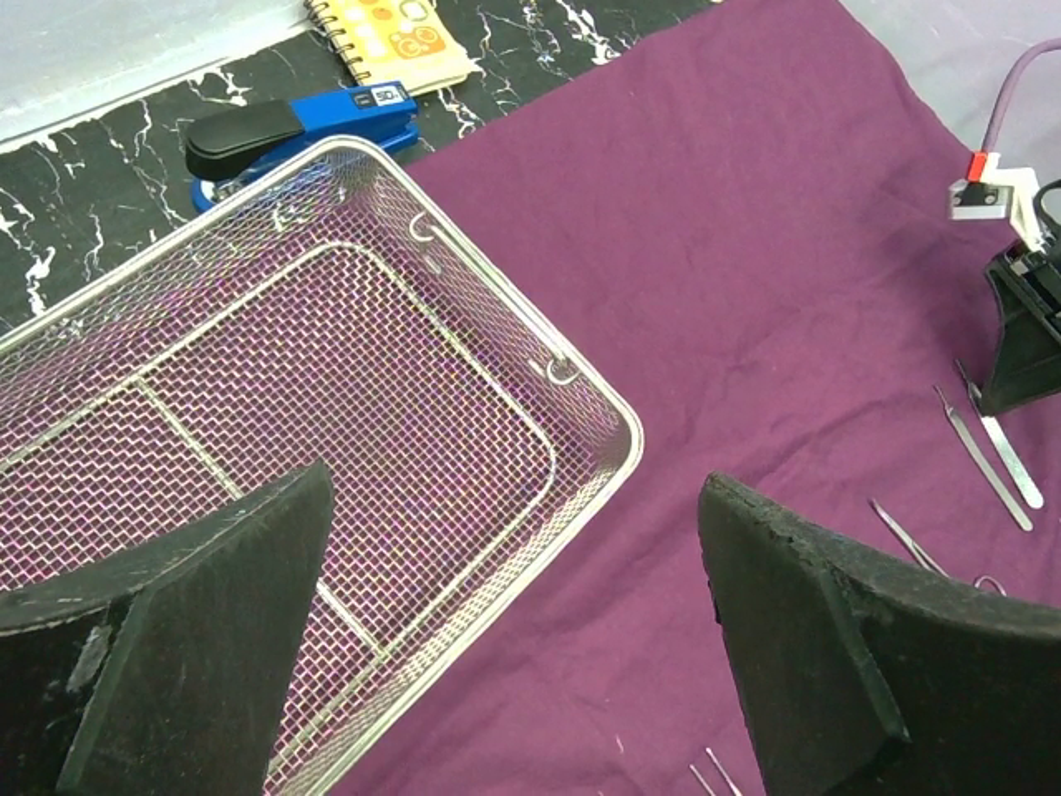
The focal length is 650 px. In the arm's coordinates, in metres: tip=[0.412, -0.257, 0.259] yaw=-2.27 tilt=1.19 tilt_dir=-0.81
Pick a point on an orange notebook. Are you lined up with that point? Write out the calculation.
Orange notebook: pixel (388, 40)
Where the gripper would land, going straight down: (409, 557)
Gap right in the picture ≈ -0.036 m
Gap up in the picture ≈ 0.352 m
Picture right, in the arm's axes = (cos(yaw), sin(yaw)) = (cos(-2.27), sin(-2.27)) = (-0.644, -0.765)
Picture up, in the arm's axes = (-sin(yaw), cos(yaw)) = (0.765, -0.644)
Move = gap right × picture right + gap up × picture up = -0.036 × (-0.644, -0.765) + 0.352 × (0.765, -0.644) = (0.292, -0.199) m
New position = tip + move = (0.412, -0.257) + (0.292, -0.199) = (0.704, -0.456) m
Length of the move = √(0.292² + (-0.199)²) = 0.353 m
Lined up (within 0.02 m)? 0.353 ≥ 0.02, so no
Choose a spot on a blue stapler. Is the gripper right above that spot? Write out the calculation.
Blue stapler: pixel (237, 145)
Where the gripper would land, going straight down: (409, 557)
Gap right in the picture ≈ -0.113 m
Gap up in the picture ≈ 0.216 m
Picture right, in the arm's axes = (cos(yaw), sin(yaw)) = (cos(-2.27), sin(-2.27)) = (-0.644, -0.765)
Picture up, in the arm's axes = (-sin(yaw), cos(yaw)) = (0.765, -0.644)
Move = gap right × picture right + gap up × picture up = -0.113 × (-0.644, -0.765) + 0.216 × (0.765, -0.644) = (0.238, -0.053) m
New position = tip + move = (0.412, -0.257) + (0.238, -0.053) = (0.650, -0.310) m
Length of the move = √(0.238² + (-0.053)²) = 0.244 m
Lined up (within 0.02 m)? 0.244 ≥ 0.02, so no
